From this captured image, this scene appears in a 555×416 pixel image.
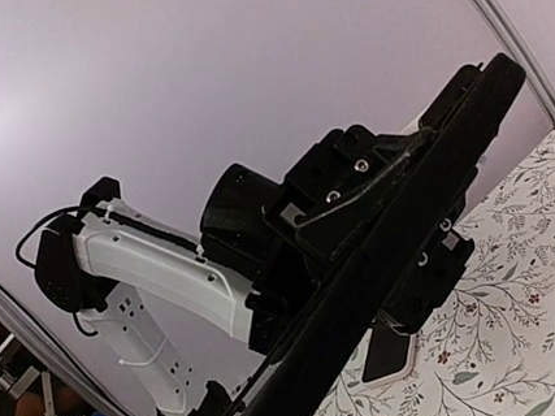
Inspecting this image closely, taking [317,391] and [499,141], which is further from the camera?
[499,141]

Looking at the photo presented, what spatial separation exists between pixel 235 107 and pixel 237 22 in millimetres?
138

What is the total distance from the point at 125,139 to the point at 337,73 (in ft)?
1.181

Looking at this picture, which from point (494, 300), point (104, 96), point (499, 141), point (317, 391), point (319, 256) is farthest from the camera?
point (499, 141)

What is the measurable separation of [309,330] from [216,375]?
0.778 metres

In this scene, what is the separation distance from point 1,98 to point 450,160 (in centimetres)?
78.3

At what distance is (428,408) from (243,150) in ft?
1.549

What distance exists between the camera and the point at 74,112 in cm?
67.5

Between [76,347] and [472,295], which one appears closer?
[472,295]

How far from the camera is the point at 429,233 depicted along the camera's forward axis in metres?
0.098

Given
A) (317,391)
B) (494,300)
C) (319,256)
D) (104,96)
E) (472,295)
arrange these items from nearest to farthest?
(317,391)
(319,256)
(494,300)
(472,295)
(104,96)

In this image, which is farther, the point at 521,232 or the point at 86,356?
the point at 86,356

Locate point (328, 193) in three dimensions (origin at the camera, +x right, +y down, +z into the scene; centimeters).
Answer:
(2.5, -0.7, 21.6)

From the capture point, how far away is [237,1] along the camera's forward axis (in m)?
0.660

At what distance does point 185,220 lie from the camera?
725mm

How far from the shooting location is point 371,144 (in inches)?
8.42

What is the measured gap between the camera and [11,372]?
830mm

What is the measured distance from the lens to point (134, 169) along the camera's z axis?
703 millimetres

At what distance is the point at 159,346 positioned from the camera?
48.3cm

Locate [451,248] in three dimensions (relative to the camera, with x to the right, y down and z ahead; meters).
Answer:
(0.090, 0.021, 0.217)

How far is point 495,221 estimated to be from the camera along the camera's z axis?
1.990 feet

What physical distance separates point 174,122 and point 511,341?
571 mm

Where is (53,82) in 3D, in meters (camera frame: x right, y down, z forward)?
(-0.375, -0.211, 0.661)
